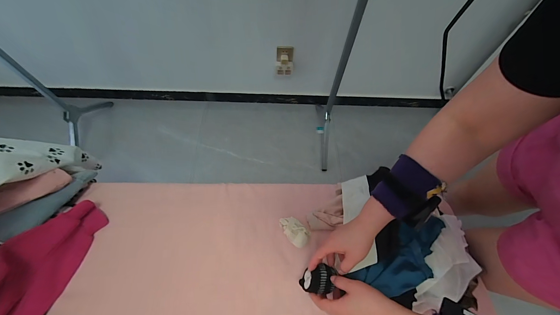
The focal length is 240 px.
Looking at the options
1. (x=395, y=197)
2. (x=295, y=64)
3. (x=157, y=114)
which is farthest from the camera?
(x=157, y=114)

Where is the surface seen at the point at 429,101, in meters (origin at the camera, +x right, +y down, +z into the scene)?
(0.968, -0.362, 1.533)

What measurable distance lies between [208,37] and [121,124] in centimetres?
83.5

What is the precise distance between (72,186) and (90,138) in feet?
3.216

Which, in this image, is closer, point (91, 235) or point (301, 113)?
point (91, 235)

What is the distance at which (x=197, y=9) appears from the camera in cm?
82.5

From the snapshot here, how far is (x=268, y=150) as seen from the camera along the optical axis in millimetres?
1412

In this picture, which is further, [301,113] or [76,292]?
[301,113]

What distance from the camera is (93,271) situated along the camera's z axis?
1.753 feet

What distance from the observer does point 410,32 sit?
1132 mm

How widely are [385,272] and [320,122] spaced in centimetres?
110.9

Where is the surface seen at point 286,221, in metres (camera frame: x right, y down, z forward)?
(0.016, 0.152, 0.568)

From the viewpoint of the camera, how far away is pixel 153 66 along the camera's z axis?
3.933 ft

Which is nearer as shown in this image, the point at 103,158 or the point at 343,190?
the point at 343,190

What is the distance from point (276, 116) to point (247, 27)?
24.82 inches

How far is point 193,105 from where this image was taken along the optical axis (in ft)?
4.961

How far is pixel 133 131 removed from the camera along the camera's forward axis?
56.34 inches

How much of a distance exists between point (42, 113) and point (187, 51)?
4.235ft

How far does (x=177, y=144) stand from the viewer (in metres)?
1.396

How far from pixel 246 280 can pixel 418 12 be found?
1.252 m

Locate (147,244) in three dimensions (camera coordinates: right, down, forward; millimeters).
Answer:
(-317, 207, 566)

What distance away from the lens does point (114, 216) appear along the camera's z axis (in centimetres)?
59.6

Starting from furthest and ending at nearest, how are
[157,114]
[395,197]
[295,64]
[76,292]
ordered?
[157,114]
[295,64]
[76,292]
[395,197]
